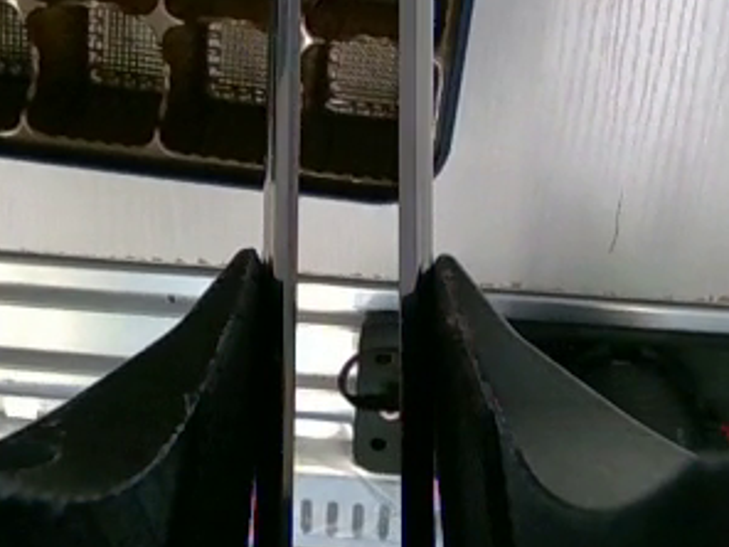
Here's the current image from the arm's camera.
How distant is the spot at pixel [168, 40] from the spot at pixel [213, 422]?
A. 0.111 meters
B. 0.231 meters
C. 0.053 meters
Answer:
B
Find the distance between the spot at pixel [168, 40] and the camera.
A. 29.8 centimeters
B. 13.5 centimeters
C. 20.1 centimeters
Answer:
A
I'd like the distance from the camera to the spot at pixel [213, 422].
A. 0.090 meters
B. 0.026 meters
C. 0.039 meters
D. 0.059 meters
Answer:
A
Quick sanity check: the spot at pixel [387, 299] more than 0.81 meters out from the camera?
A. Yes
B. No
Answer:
B
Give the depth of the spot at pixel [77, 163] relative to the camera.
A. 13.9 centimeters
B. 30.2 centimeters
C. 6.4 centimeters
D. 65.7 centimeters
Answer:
B
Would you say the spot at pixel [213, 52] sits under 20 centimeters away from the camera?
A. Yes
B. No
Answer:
B
